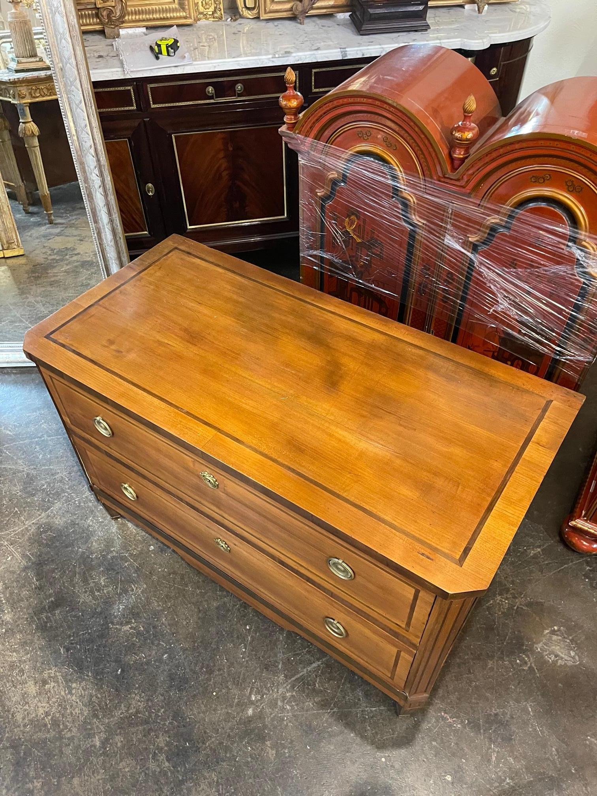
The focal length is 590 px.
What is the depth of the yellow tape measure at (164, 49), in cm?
205.5
